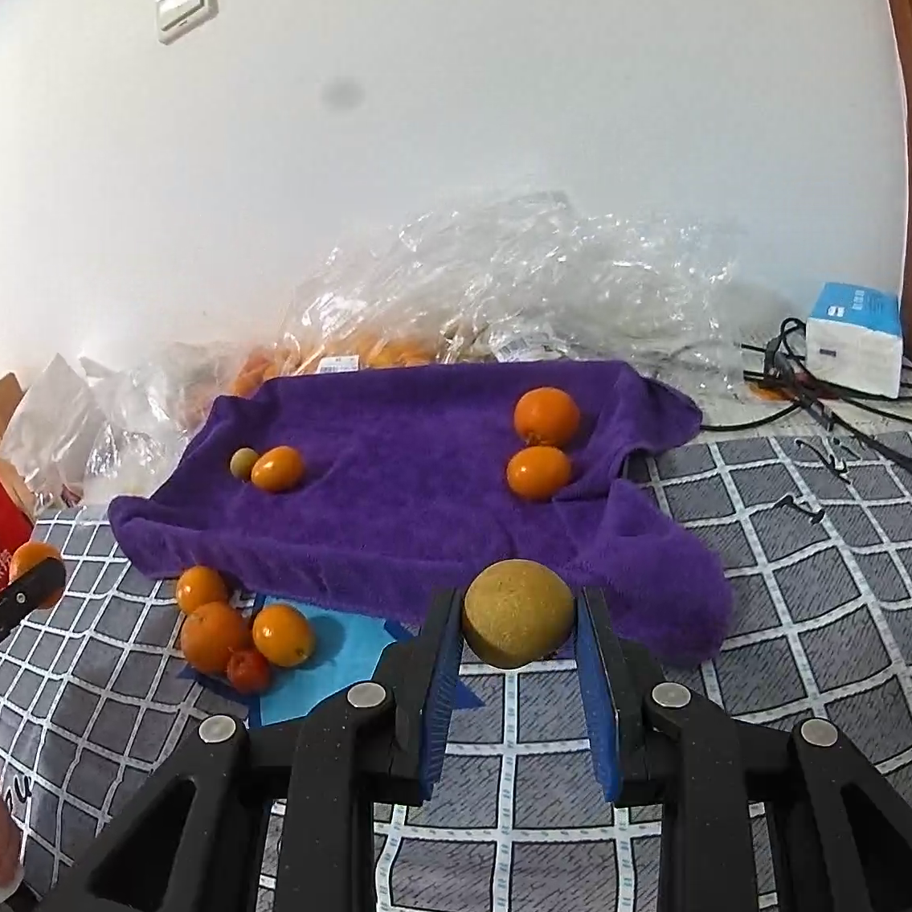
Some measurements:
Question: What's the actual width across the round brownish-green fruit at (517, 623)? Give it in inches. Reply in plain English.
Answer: Side to side, the width of the round brownish-green fruit at (517, 623) is about 1.0 in.

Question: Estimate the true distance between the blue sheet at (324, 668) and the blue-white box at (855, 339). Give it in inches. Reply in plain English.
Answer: The actual distance between the blue sheet at (324, 668) and the blue-white box at (855, 339) is close to 17.1 in.

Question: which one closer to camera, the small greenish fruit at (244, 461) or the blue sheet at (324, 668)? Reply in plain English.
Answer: In the depth comparison of the small greenish fruit at (244, 461) and the blue sheet at (324, 668), the closer one is the blue sheet.

